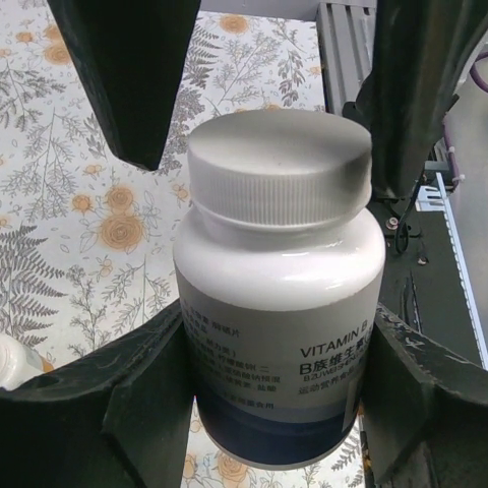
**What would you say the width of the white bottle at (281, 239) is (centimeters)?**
4.4 centimeters

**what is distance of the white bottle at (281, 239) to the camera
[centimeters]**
8.3 centimeters

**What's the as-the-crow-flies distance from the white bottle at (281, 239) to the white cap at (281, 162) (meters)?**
0.014 meters

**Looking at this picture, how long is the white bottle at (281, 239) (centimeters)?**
9.2 centimeters

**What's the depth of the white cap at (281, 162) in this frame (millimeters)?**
80 millimeters

